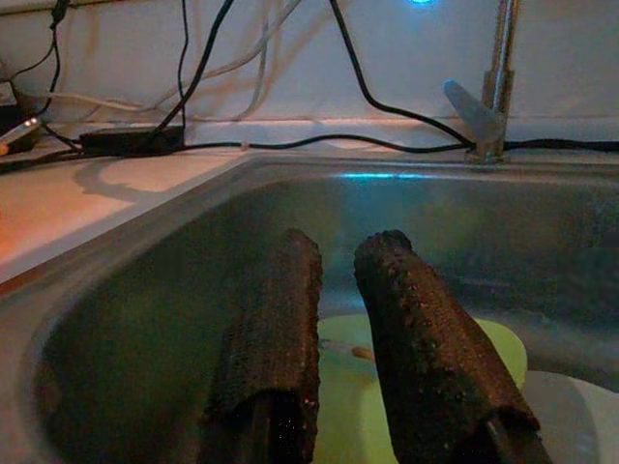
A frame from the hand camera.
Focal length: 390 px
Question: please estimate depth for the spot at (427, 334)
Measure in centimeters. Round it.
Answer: Around 6 cm

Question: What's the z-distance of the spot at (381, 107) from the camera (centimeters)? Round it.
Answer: Around 40 cm

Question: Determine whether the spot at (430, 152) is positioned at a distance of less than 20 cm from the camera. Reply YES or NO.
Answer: NO

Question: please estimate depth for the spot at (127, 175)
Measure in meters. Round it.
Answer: Around 0.44 m

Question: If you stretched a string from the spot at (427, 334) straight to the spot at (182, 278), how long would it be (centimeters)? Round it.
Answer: Around 26 cm

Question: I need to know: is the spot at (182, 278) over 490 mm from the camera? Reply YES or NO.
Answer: NO

